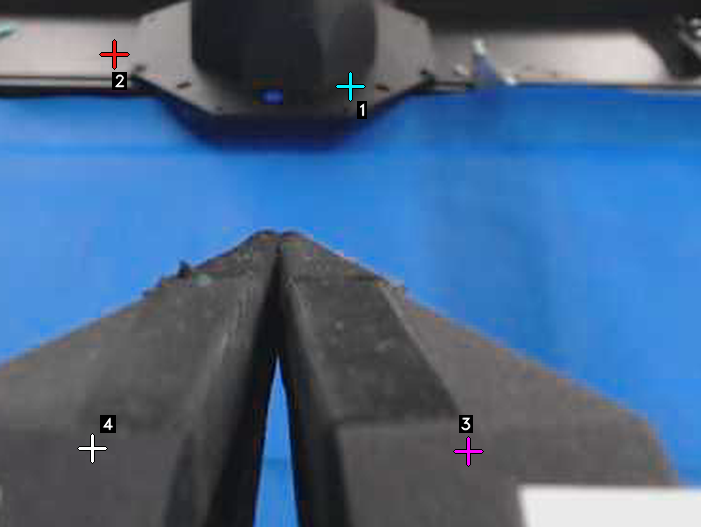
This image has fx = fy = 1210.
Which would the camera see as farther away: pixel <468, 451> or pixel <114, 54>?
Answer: Pixel <114, 54>.
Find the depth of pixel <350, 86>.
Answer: Roughly 30.1 inches.
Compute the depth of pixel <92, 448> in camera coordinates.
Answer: Roughly 3.6 inches.
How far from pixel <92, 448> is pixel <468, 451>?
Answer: Roughly 1.1 inches.
